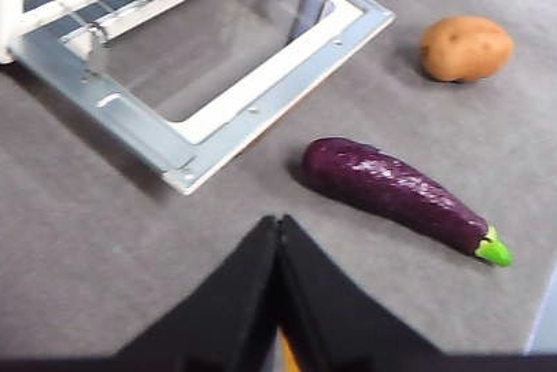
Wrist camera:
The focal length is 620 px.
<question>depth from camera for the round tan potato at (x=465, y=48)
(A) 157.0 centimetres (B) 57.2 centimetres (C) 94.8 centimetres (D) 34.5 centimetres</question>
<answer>(B)</answer>
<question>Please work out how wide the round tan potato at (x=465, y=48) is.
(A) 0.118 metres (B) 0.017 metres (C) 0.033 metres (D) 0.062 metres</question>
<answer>(D)</answer>
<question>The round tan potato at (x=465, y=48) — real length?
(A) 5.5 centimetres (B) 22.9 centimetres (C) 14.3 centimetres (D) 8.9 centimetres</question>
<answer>(D)</answer>
